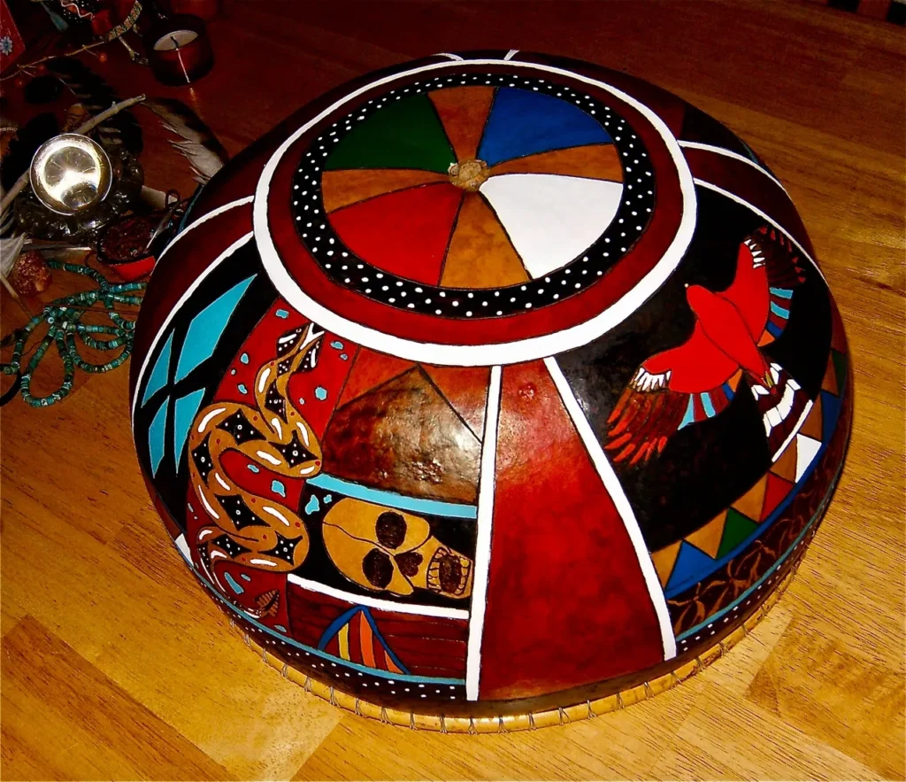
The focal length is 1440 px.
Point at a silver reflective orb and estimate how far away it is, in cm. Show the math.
Location: (70, 174)
Endpoints: (30, 180), (111, 168)
Span in the image = √((111 − 30)² + (180 − 168)²) = 82 px
True span ≈ 5.6 cm
Depth = focal length × true span / span in the image = 1440 × 5.6 / 82 = 98.3 cm
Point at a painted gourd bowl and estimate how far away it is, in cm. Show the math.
Location: (491, 389)
Endpoints: (138, 421), (844, 362)
Span in the image = √((844 − 138)² + (421 − 362)²) = 708 px
True span ≈ 32.9 cm
Depth = focal length × true span / span in the image = 1440 × 32.9 / 708 = 66.9 cm
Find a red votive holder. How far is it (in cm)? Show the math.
Location: (179, 49)
Endpoints: (174, 14), (184, 83)
Span in the image = √((184 − 174)² + (83 − 14)²) = 70 px
True span ≈ 5.8 cm
Depth = focal length × true span / span in the image = 1440 × 5.8 / 70 = 119.3 cm
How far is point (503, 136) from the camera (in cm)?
70.6
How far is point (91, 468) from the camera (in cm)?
92.4
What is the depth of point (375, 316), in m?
0.651
